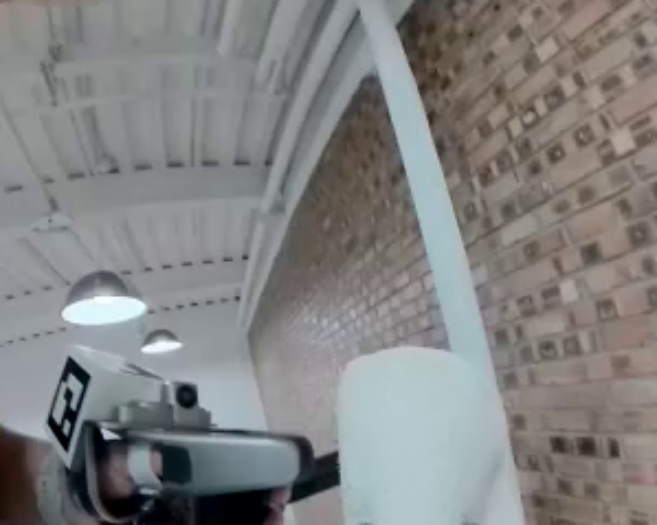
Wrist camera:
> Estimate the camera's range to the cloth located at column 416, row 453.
0.09 metres.
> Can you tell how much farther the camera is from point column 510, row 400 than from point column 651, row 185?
0.28 metres.
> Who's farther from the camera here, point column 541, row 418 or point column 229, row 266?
Point column 229, row 266.
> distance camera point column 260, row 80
1.70 metres.
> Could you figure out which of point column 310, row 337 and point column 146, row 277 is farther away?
Point column 146, row 277.
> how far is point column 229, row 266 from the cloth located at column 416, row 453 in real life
3.80 metres.
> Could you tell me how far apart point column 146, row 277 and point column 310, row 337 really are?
2.16 metres.
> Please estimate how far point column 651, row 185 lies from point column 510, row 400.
0.62 metres.
